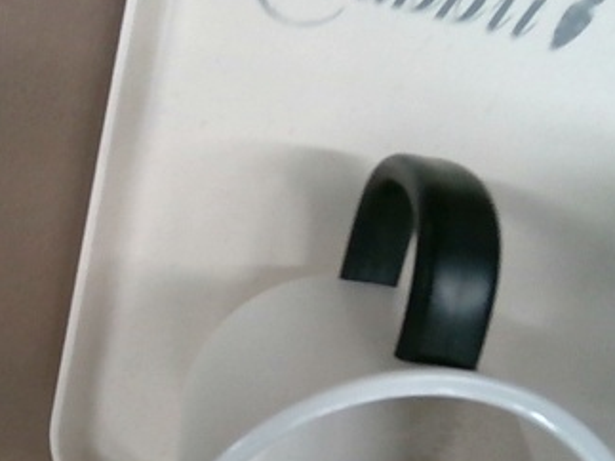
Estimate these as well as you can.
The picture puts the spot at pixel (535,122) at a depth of 8 inches.
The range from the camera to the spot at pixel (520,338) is 9 inches.
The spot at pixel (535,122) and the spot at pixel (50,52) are 5 inches apart.
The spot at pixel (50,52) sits 8 inches from the camera.
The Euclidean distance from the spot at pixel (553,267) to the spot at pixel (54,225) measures 6 inches.
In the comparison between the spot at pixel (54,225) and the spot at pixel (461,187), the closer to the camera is the spot at pixel (461,187).
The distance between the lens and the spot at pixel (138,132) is 8 inches.
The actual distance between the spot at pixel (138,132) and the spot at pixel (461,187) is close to 4 inches.
